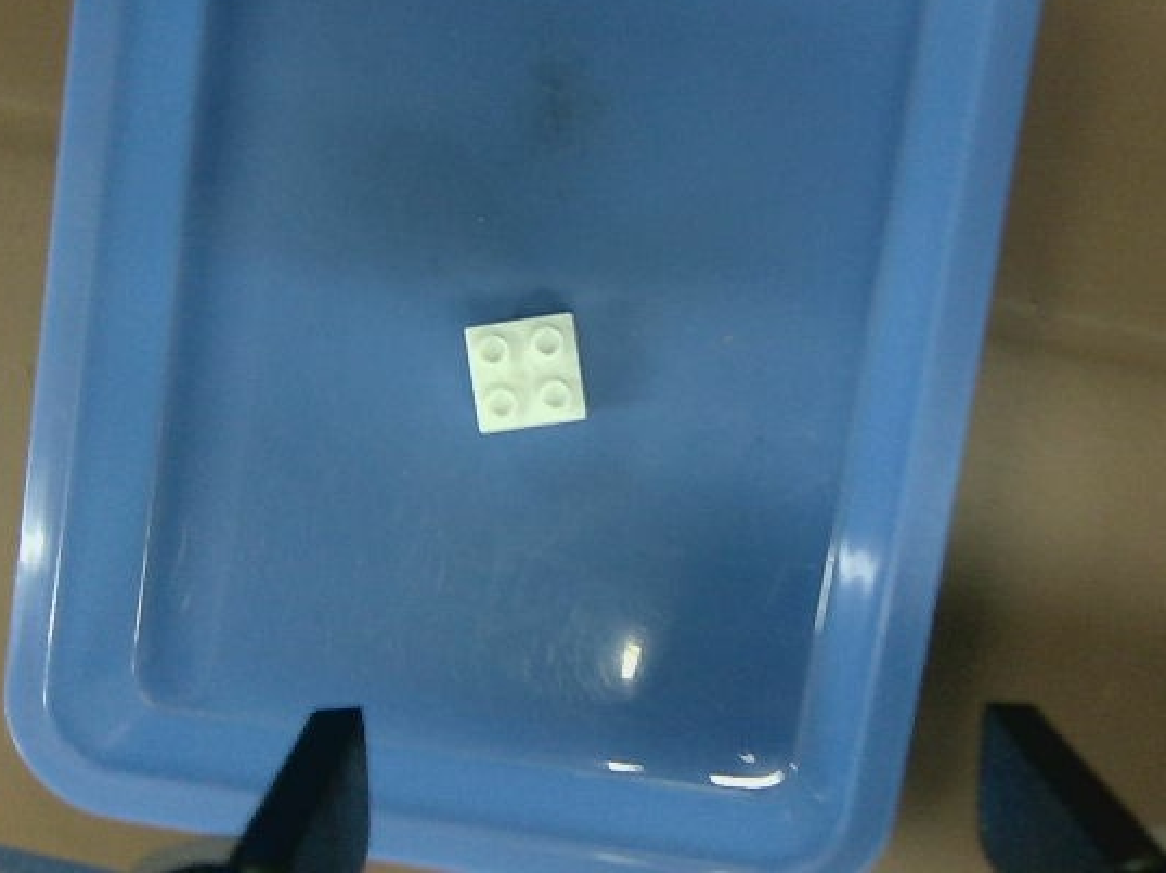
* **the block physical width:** 1.3 inches
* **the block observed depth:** 12.1 inches
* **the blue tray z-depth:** 12.7 inches
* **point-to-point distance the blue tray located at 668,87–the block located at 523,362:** 3.9 inches
